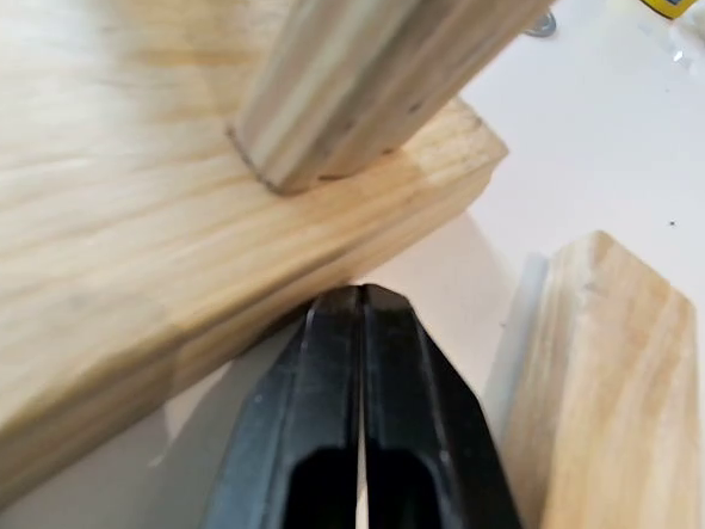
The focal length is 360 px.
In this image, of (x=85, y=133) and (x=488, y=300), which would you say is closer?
(x=85, y=133)

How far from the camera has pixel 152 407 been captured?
0.07 meters

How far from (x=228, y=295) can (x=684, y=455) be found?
0.11 metres

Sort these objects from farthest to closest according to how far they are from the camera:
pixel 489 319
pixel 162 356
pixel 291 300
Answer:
pixel 489 319 > pixel 291 300 > pixel 162 356

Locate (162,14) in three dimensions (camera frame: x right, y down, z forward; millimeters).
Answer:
(-44, -58, 87)

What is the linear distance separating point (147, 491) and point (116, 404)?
0.86 inches

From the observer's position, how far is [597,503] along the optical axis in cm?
7.1

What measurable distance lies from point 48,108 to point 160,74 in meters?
0.02

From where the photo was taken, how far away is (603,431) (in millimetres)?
79

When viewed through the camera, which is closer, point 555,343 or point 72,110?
point 72,110

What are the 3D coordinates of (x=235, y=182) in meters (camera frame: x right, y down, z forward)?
(-0.023, -0.016, 0.073)

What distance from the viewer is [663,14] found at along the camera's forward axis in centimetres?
36.1

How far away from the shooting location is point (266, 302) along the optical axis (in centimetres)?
7.1

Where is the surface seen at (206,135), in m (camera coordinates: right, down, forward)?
(-0.030, -0.026, 0.076)

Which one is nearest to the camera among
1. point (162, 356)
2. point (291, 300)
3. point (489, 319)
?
point (162, 356)

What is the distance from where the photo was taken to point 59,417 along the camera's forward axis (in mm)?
51

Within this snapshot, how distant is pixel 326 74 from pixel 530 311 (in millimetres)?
92

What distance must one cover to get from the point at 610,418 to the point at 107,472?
10.8 centimetres

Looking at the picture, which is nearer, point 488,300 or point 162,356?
point 162,356

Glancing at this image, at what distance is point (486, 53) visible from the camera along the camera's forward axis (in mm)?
63

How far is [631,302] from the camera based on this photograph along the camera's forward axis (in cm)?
10.2

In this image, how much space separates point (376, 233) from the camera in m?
0.08

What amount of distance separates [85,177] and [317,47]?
0.148 ft
